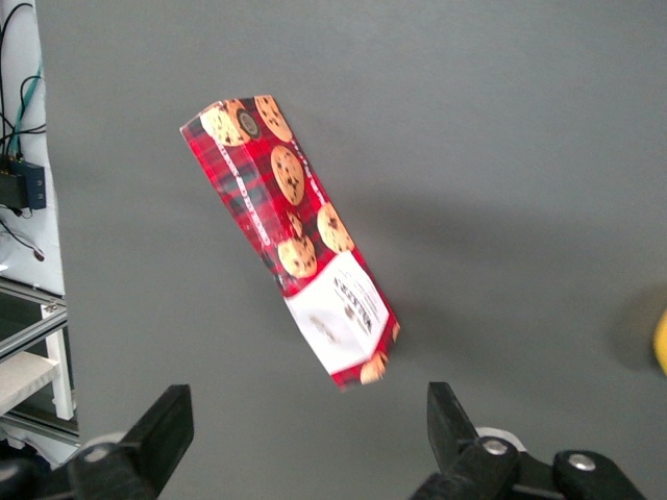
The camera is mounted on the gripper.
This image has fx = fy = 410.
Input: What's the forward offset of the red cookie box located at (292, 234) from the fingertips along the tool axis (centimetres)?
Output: 15.0 cm
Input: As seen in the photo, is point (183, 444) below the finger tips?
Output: yes
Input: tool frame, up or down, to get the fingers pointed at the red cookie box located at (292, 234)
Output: up
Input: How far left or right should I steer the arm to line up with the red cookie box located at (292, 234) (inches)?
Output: left by 0.8 in
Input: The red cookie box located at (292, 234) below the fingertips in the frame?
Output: no
